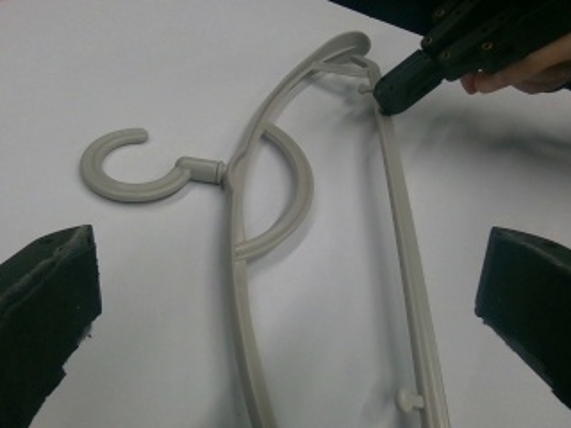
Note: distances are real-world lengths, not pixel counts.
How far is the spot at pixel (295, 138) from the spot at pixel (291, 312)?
about 14.1cm
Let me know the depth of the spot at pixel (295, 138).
about 28.2cm
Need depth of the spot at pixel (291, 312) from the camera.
about 18.5cm
